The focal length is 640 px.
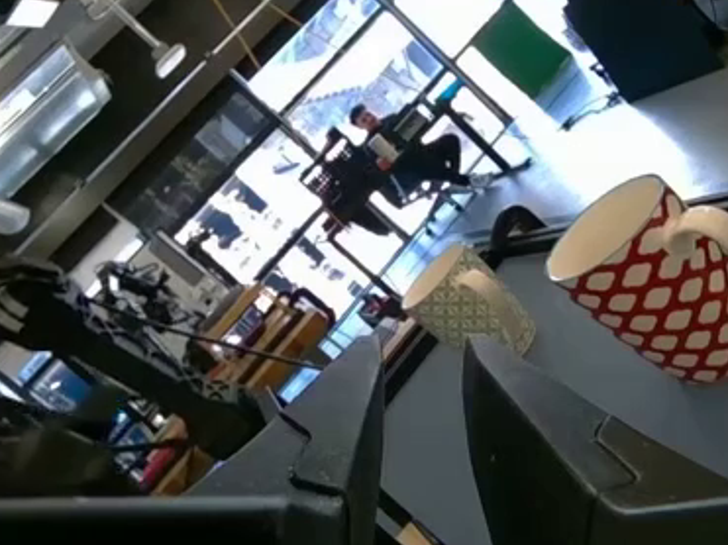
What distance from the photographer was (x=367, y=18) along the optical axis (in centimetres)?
402.7

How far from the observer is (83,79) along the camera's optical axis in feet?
11.568

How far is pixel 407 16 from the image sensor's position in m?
3.995

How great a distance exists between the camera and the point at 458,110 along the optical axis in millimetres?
3688

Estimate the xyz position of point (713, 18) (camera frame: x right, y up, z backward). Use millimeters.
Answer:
(1637, 1191, -2923)

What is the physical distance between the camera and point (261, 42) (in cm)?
401.6

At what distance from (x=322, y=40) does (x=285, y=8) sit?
0.993ft

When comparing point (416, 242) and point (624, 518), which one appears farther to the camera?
point (416, 242)

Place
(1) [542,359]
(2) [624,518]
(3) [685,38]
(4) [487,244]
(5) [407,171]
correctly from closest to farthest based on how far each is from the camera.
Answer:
(2) [624,518], (1) [542,359], (4) [487,244], (3) [685,38], (5) [407,171]

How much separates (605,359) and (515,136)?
3.401 m

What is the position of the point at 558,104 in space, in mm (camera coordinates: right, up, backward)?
(1103, 952, -3589)

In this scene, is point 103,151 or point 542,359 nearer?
point 542,359

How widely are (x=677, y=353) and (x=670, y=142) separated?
2.662 meters

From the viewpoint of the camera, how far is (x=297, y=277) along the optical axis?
3.775 m

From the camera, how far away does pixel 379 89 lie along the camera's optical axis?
4.044m

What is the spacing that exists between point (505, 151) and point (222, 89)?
1.795 metres

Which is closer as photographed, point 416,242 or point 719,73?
point 719,73

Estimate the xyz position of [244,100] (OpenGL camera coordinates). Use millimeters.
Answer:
(-752, 1081, -4029)

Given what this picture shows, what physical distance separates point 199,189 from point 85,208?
2.331 feet

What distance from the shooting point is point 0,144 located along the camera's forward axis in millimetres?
3378

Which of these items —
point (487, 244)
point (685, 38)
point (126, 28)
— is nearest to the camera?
point (487, 244)

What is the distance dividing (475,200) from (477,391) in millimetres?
3649

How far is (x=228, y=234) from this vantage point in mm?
4020
